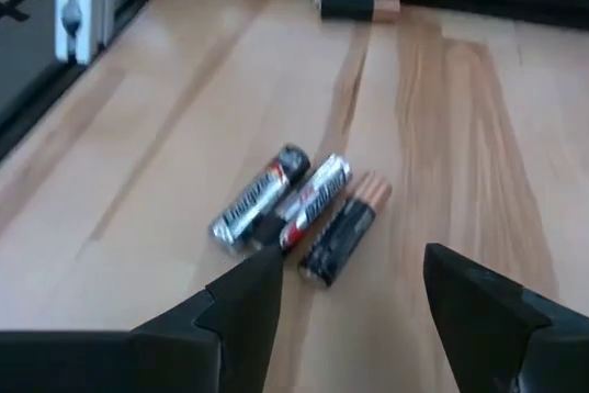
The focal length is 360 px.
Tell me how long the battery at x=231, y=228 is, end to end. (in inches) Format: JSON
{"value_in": 1.9}
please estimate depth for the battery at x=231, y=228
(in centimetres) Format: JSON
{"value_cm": 12.4}
